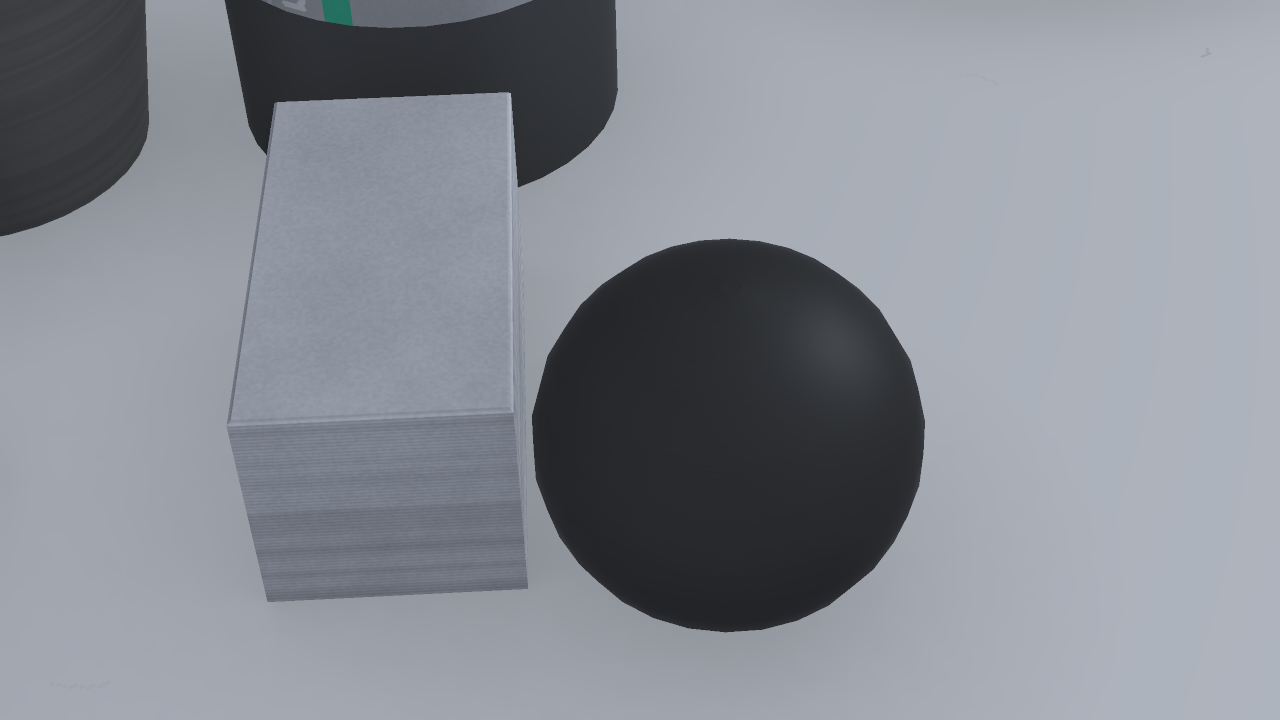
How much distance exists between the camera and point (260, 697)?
27.5 cm

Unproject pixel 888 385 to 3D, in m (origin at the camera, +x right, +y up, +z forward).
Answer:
(0.034, -0.003, 0.256)

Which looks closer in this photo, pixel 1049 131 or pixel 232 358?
pixel 232 358

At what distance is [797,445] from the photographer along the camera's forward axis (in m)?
0.246

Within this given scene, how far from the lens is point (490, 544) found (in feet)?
0.921

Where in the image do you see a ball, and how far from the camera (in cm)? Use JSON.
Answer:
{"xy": [728, 435], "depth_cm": 24.4}

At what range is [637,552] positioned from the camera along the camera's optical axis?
252 mm

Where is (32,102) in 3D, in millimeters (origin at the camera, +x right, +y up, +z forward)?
(-108, 46, 333)

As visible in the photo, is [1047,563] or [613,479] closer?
[613,479]

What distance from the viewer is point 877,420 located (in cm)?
25.2

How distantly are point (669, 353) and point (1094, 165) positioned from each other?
0.485ft

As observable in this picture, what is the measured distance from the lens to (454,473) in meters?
0.270

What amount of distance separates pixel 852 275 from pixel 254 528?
0.123 meters

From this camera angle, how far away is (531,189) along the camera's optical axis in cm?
36.1

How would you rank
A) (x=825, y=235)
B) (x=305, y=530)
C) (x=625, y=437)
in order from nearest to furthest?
(x=625, y=437), (x=305, y=530), (x=825, y=235)

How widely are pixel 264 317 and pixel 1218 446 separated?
6.12 inches

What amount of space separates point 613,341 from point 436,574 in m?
0.054

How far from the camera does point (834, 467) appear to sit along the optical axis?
9.76 inches
